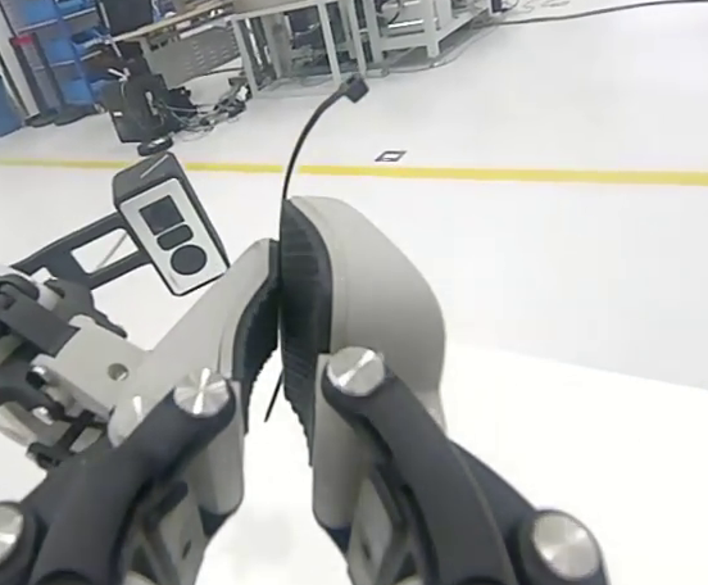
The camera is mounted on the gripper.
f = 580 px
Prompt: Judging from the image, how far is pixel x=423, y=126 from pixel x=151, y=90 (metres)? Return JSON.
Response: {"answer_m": 1.9}

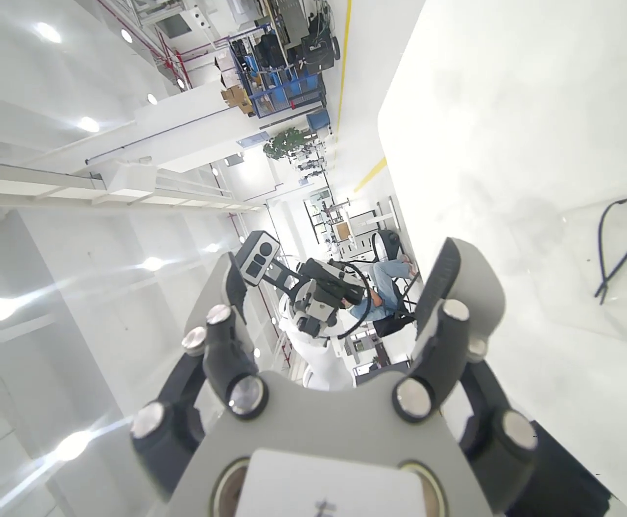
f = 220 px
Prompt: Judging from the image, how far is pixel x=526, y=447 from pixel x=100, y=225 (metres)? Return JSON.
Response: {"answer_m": 5.7}

